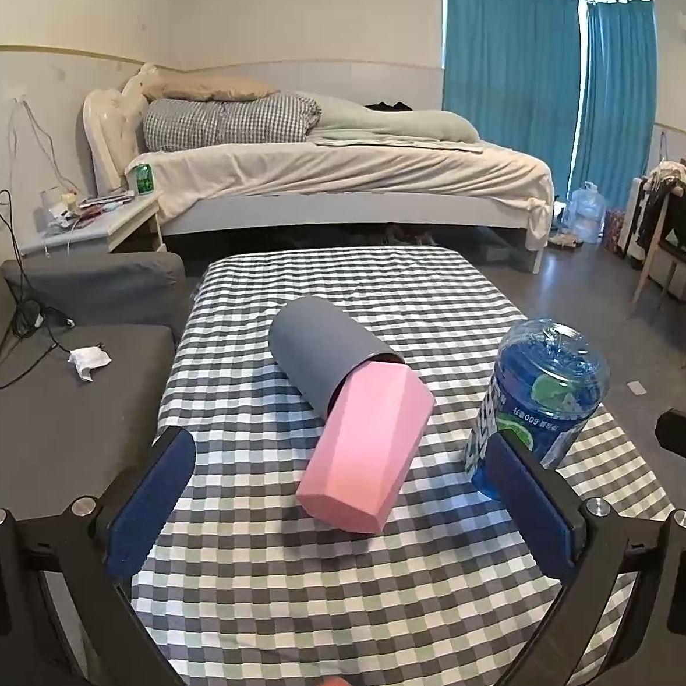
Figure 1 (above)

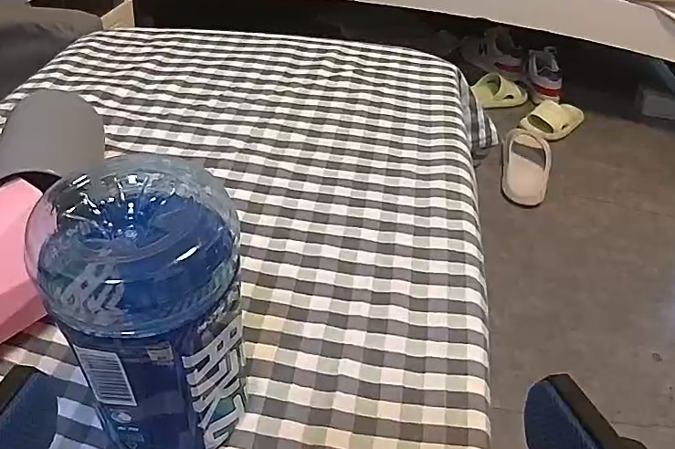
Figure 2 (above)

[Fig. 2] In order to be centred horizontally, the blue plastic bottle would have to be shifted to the right.
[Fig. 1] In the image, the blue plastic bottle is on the right.
